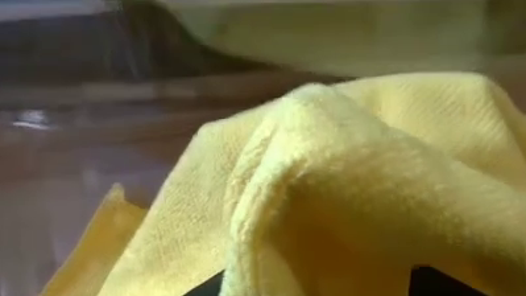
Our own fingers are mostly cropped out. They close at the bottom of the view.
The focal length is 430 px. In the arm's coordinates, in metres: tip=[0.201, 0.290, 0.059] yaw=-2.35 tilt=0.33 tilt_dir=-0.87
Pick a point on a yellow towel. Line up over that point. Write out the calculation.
Yellow towel: pixel (332, 235)
Spot straight below the gripper: (335, 287)
Offset right in the picture ≈ -0.003 m
Offset up in the picture ≈ 0.014 m
Picture right, in the arm's axes = (cos(yaw), sin(yaw)) = (cos(-2.35), sin(-2.35)) = (-0.703, -0.711)
Picture up, in the arm's axes = (-sin(yaw), cos(yaw)) = (0.711, -0.703)
Move = offset right * picture right + offset up * picture up = -0.003 * (-0.703, -0.711) + 0.014 * (0.711, -0.703) = (0.012, -0.008) m
Target = tip + move = (0.201, 0.290) + (0.012, -0.008) = (0.213, 0.282) m
Distance to move = sqrt(0.012^2 + (-0.008)^2) = 0.014 m
Lined up before moving (within 0.02 m)? 0.014 < 0.02, so yes
